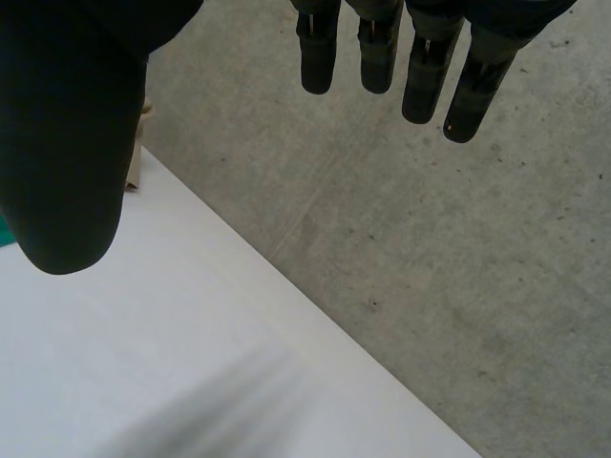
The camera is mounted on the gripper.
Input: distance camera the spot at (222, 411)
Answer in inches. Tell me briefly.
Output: Maybe 14.5 in.
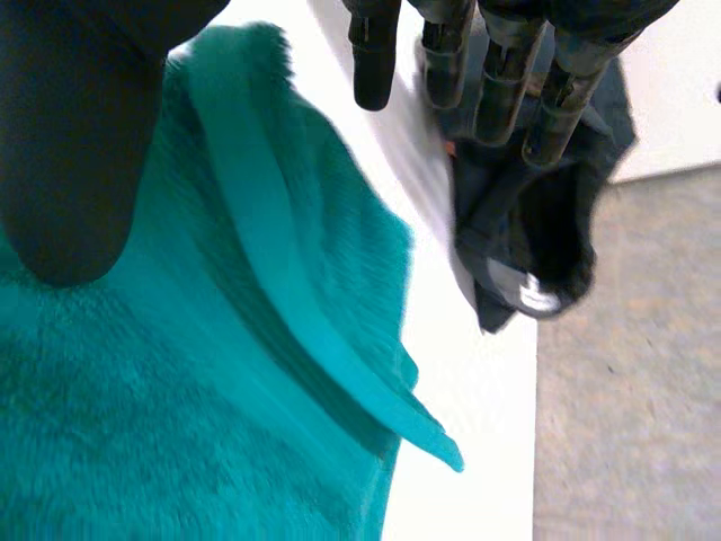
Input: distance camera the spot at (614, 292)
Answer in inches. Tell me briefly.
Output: Maybe 27.0 in.
